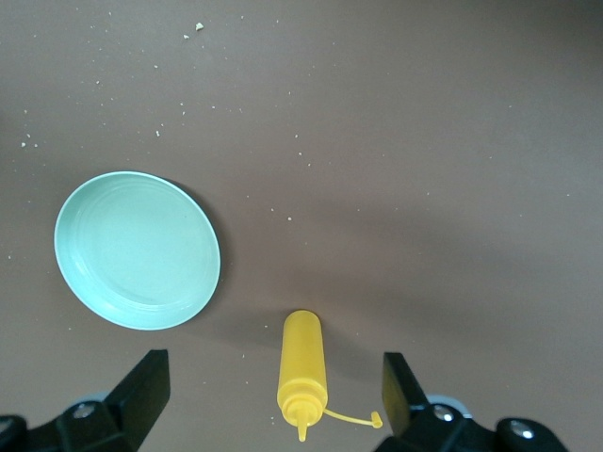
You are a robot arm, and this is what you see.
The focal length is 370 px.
<question>For the longest reach from an image edge to the mint-green plate at column 137, row 250, should the arm enter from the right or left edge?</question>
<answer>right</answer>
<question>Facing the same way as the lens, would the mint-green plate at column 137, row 250 be off to your right or left?</question>
<answer>left</answer>
